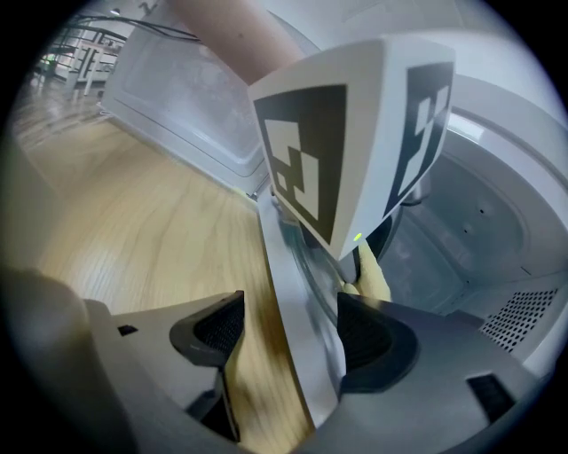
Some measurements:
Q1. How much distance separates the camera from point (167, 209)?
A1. 11.2 cm

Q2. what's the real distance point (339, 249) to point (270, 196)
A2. 15.6 cm

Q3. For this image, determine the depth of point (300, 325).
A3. 9.6 cm

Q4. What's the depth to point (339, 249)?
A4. 6.0 cm

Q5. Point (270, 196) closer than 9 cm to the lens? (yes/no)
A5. no

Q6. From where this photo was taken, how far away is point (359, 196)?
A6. 3.6 cm

